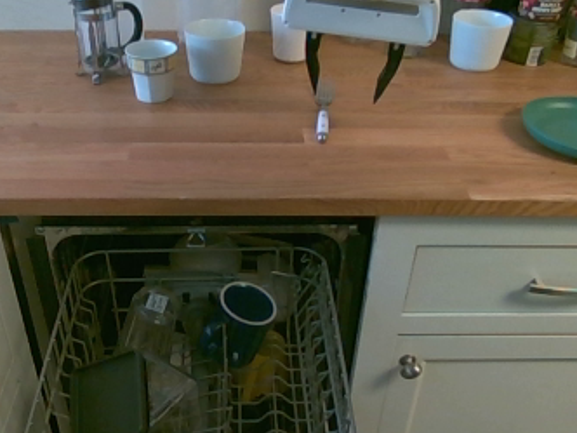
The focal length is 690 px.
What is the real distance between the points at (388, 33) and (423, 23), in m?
0.044
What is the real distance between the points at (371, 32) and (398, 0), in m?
0.051
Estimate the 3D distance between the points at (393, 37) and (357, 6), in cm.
6.2
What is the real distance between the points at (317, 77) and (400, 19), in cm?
13.7
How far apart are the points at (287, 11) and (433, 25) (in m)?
0.184
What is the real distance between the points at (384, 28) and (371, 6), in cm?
3.4
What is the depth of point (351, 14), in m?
0.874
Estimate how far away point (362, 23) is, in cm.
87.9
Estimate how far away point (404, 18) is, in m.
0.862
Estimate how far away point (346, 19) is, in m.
0.880
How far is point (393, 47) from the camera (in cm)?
90.0
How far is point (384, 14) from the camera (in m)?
0.864
